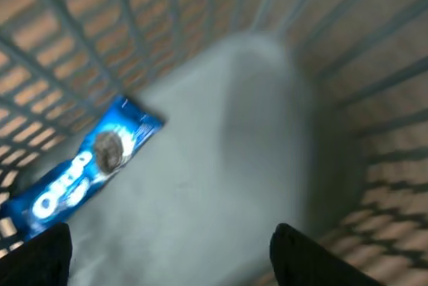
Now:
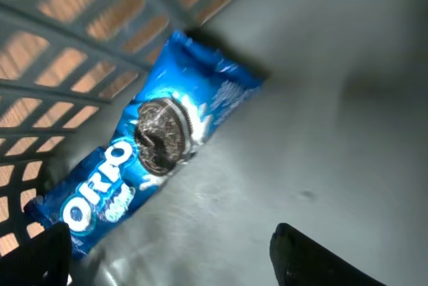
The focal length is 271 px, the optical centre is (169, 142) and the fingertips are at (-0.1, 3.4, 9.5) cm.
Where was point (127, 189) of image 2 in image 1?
[85, 182]
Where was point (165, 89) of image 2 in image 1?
[110, 126]
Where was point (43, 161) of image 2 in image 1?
[18, 173]
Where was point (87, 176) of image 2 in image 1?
[57, 177]
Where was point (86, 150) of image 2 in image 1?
[51, 165]
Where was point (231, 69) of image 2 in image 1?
[147, 117]
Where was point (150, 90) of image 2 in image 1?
[101, 127]
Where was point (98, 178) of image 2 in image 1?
[66, 177]
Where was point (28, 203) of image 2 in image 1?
[1, 202]
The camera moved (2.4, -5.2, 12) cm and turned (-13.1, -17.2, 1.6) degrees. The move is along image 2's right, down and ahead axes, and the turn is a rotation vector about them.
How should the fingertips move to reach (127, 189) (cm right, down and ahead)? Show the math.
Same point in image 1: (85, 182)
Lens distortion: small
With the camera's turn undone = (85, 182) rotated by (13.1, 17.2, -1.6) degrees = (170, 120)
Shift in y = 120 − 189 = -69 px
Pixels from centre = 120 − 142 = -22 px
Depth = (focal length × move down − pixels from centre × move ahead) ÷ shift = (271 × (-5.2) − (-22) × 12) ÷ (-69) = (-1409.2 − (-264)) ÷ (-69) = -1145.2 ÷ (-69) = 16.6 cm
Right of the camera = (x − centre x) × depth ÷ focal length = (127 − 169) × 16.6 ÷ 271 = -2.6 cm
Down from the camera = (y − centre y) × depth ÷ focal length = (189 − 142) × 16.6 ÷ 271 = 2.9 cm
Offset = (right, down, depth) − fingertips = (-2.6, 2.9, 16.6) − (-0.1, 3.4, 9.5) = (-2.5, -0.5, 7.1) cm
Between the fingers? no
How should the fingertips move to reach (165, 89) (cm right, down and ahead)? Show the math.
Same point in image 1: (110, 126)
Lens distortion: small, but the point shifts too little to triangulate reliably
Estimated depth ≈ 14.4 cm
Right of the camera = (x − centre x) × depth ÷ focal length = (165 − 169) × 14.4 ÷ 271 = -0.2 cm
Down from the camera = (y − centre y) × depth ÷ focal length = (89 − 142) × 14.4 ÷ 271 = -2.8 cm
Offset = (right, down, depth) − fingertips = (-0.2, -2.8, 14.4) − (-0.1, 3.4, 9.5) = (-0.1, -6.2, 4.9) cm
Between the fingers? no
